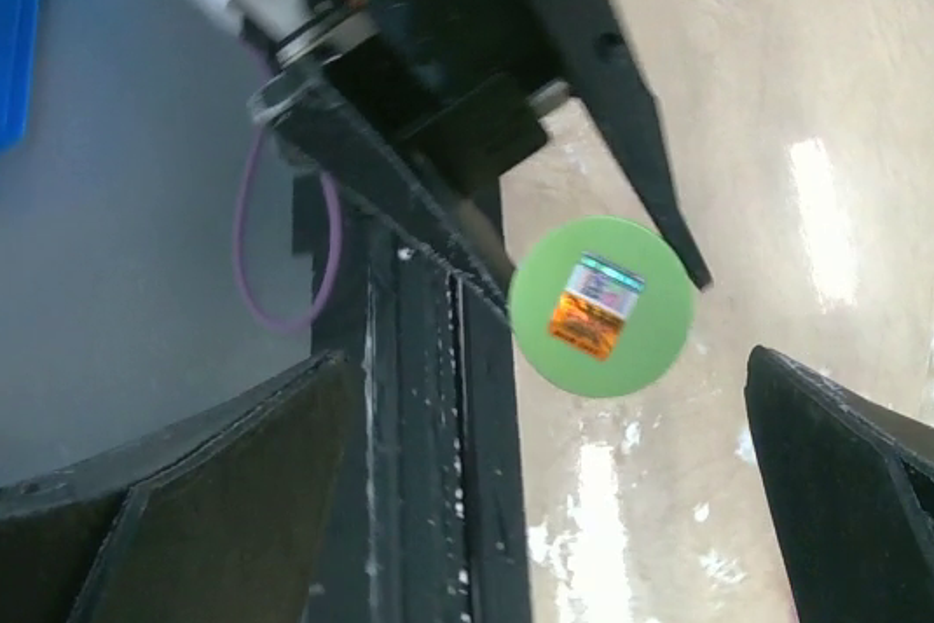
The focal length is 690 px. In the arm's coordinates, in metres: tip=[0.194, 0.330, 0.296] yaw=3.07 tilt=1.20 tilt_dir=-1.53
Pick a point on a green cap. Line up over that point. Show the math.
Green cap: at (603, 295)
Spot straight below the gripper: (688, 450)
Error right in the image ≈ 0.005 m, after correcting for the viewing angle (in raw pixels, the point is left of the landing spot)
Error up in the image ≈ 0.023 m
Image right, in the arm's axes = (cos(yaw), sin(yaw)) = (cos(3.07), sin(3.07)) = (-0.997, 0.072)
Image up, in the arm's axes = (-sin(yaw), cos(yaw)) = (-0.072, -0.997)
Move = error right · image right + error up · image up = 0.005 · (-0.997, 0.072) + 0.023 · (-0.072, -0.997) = (-0.007, -0.023) m
New position = tip + move = (0.194, 0.330) + (-0.007, -0.023) = (0.187, 0.307) m
Length of the move = √((-0.007)² + (-0.023)²) = 0.024 m
Lined up before moving (within 0.02 m)? 0.024 ≥ 0.02, so no
